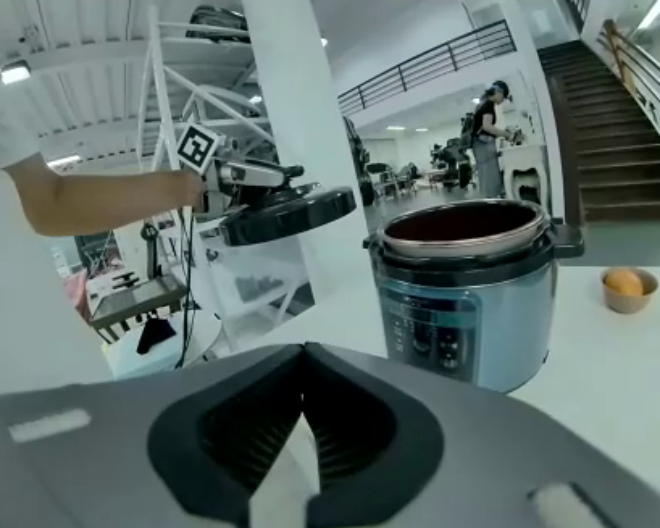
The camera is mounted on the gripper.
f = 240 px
Taking depth into account, the lid near (273, 212) and the spot at pixel (228, 39) are 1190 millimetres apart.
In the real scene, the spot at pixel (134, 336) and the spot at pixel (465, 314) are separated by 1069 millimetres, point to point.
Between the spot at pixel (465, 314) and the lid near (273, 212), the one that comes first in depth is the spot at pixel (465, 314).
The camera is separated from the spot at pixel (228, 302) by 1092 millimetres.
Looking at the spot at pixel (381, 44) and the spot at pixel (228, 39), the one further back is the spot at pixel (381, 44).
